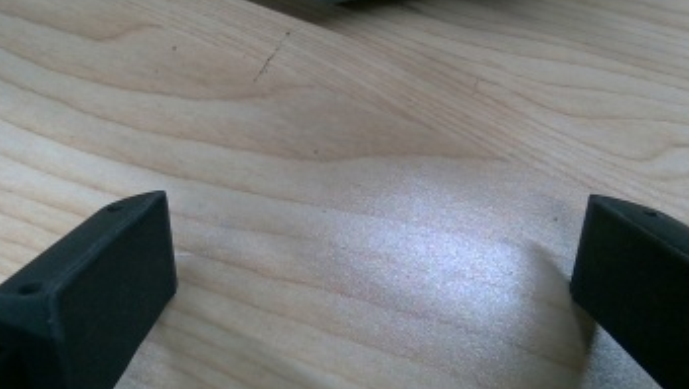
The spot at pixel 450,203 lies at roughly 10.9 centimetres from the camera.
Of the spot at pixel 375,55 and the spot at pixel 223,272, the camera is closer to the spot at pixel 223,272.
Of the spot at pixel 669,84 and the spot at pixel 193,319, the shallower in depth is the spot at pixel 193,319.
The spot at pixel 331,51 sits 13.0 centimetres from the camera.
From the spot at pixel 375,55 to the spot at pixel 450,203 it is 5.1 centimetres.
